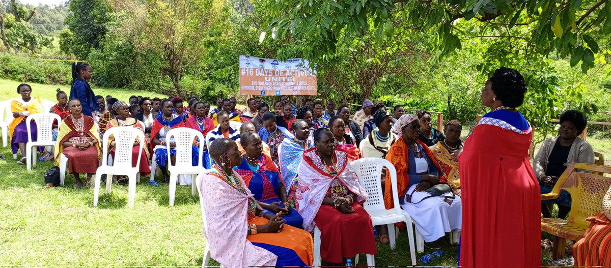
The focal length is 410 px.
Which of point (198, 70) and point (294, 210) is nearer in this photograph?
point (294, 210)

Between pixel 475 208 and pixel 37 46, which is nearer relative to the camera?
pixel 475 208

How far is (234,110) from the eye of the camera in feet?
32.2

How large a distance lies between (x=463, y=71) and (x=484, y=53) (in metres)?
5.97

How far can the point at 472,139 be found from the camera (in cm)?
317

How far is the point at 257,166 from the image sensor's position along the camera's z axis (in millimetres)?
4125

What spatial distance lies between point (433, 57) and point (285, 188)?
11.3 ft

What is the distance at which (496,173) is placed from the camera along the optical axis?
10.1 ft

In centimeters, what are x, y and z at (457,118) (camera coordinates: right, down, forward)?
(637, -66, 1706)

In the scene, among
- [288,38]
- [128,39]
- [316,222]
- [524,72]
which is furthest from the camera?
[128,39]

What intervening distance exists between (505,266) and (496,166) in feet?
2.47

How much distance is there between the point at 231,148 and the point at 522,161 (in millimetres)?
2285

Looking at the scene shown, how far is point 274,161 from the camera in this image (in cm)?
578

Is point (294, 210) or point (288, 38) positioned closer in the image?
point (294, 210)

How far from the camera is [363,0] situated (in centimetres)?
271

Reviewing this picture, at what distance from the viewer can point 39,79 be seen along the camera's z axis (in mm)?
25094

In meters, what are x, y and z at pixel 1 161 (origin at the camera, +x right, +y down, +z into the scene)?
(-6.16, 0.57, 8.27)

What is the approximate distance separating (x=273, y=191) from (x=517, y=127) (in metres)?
2.32

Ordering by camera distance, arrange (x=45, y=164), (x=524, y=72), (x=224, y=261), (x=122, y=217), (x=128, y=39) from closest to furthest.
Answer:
(x=224, y=261) < (x=122, y=217) < (x=524, y=72) < (x=45, y=164) < (x=128, y=39)

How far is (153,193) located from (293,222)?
143 inches

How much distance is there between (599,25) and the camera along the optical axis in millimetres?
3820

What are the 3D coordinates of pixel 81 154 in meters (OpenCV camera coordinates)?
(-3.60, 0.33, 6.55)

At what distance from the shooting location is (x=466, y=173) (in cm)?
320
